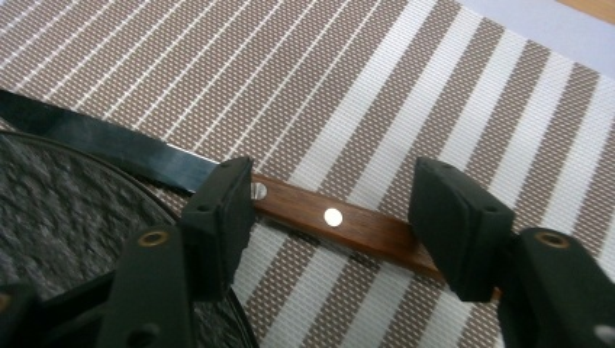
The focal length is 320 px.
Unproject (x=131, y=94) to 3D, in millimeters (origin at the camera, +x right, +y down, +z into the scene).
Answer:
(-72, -32, 128)

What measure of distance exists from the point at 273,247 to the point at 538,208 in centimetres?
10.5

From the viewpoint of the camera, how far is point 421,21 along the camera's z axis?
0.478 ft

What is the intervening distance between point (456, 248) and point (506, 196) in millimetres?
68

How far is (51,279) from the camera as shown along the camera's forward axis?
94 millimetres

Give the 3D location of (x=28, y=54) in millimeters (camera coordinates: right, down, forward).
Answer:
(-117, -50, 132)

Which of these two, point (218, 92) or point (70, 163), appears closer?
point (70, 163)

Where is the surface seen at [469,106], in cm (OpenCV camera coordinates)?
(7.0, -2.9, 13.4)

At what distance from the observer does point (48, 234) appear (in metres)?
0.095

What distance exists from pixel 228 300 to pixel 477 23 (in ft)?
0.520

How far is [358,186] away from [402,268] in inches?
1.33

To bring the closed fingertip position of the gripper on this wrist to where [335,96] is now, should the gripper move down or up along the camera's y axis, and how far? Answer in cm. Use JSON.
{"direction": "up", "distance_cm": 3.9}

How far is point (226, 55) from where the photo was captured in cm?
13.6

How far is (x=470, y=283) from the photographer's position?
0.072 meters

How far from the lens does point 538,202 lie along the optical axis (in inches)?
4.88

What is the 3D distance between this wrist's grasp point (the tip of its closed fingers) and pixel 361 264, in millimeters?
28

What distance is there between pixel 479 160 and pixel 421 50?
55 mm

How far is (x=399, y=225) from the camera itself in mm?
109

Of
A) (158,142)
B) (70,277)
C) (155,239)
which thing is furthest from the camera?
(158,142)

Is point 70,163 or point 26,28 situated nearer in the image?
point 70,163

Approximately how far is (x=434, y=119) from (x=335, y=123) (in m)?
0.042

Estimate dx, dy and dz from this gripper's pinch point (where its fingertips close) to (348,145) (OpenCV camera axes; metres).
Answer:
(0.008, -0.018, 0.014)

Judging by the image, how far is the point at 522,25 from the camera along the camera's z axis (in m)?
0.148

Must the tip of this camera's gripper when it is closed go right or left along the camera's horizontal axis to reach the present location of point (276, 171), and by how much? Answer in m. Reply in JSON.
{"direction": "left", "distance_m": 0.020}

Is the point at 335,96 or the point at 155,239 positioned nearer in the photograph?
the point at 155,239

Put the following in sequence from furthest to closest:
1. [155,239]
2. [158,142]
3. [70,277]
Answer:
[158,142]
[70,277]
[155,239]

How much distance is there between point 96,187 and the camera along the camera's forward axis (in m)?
0.095
